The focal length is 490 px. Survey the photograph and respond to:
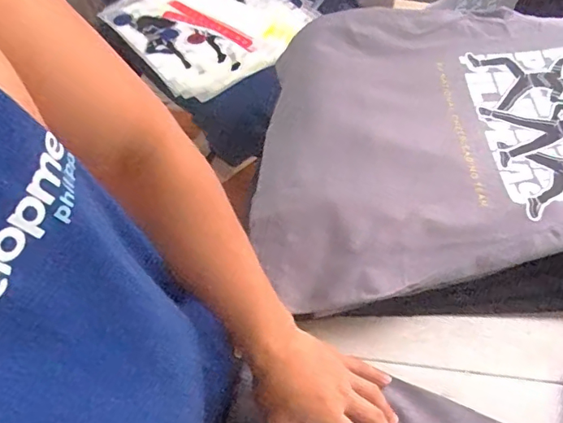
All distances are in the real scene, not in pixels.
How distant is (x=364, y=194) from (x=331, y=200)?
0.045 meters

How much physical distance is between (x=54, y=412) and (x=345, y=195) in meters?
0.451

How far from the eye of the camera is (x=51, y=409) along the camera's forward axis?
10.08 inches

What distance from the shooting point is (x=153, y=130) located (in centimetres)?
36.2

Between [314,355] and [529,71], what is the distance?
0.619 metres

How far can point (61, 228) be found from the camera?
256mm

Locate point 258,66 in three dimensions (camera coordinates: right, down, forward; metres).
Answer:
(-0.049, -0.344, 1.172)

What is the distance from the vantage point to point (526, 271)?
0.570 meters

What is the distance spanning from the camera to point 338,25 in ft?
2.874

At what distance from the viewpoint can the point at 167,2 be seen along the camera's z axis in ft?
4.455

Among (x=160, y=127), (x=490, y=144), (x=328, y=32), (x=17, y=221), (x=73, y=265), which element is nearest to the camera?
(x=17, y=221)

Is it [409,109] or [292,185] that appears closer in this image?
[292,185]

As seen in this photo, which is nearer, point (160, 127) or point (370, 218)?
point (160, 127)

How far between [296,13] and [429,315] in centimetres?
101.5

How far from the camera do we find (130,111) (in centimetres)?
35.1

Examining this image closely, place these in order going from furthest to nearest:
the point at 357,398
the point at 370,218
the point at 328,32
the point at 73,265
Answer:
the point at 328,32
the point at 370,218
the point at 357,398
the point at 73,265

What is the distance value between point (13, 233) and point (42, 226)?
0.54 inches

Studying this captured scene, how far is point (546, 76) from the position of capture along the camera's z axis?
30.16 inches

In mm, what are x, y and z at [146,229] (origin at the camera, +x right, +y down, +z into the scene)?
(-98, 13, 390)

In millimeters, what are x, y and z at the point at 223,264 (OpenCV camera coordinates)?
(-45, 43, 418)

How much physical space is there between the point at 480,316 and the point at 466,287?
3.8cm

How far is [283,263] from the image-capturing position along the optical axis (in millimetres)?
609

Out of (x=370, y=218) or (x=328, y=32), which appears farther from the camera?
(x=328, y=32)
